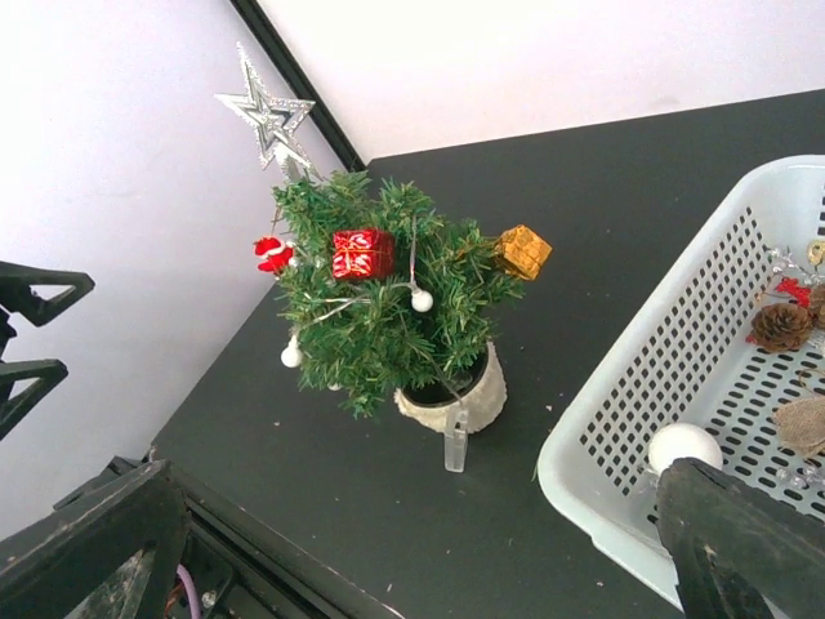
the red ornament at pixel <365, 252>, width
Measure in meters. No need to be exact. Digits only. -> 0.04
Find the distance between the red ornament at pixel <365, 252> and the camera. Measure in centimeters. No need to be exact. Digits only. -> 34
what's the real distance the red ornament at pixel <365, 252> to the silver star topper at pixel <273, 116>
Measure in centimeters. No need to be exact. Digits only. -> 10
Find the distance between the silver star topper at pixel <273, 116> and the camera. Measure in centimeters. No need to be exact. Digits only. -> 32
